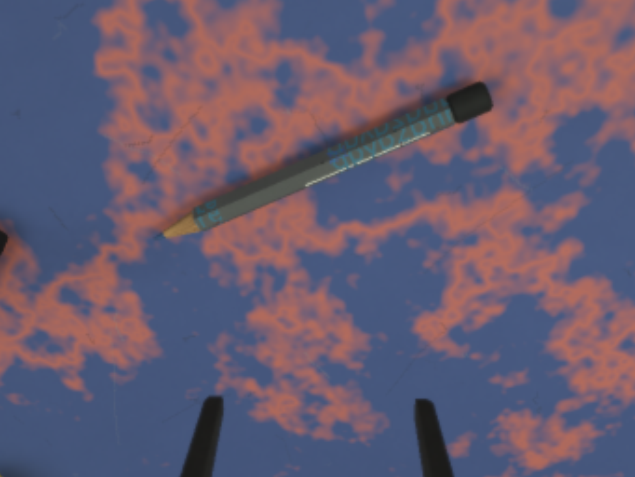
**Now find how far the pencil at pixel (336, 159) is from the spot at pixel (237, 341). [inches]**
Around 3.5 inches

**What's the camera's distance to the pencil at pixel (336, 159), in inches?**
Around 6.7 inches

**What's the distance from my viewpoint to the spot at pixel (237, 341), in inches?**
Around 8.6 inches

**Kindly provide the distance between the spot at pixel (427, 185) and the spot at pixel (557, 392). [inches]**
Around 4.2 inches

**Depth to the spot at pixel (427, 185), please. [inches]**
Around 7.2 inches

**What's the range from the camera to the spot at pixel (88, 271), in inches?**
Around 8.1 inches

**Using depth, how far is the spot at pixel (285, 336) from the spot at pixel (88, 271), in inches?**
Around 3.0 inches

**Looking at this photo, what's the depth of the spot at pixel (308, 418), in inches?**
Around 9.4 inches

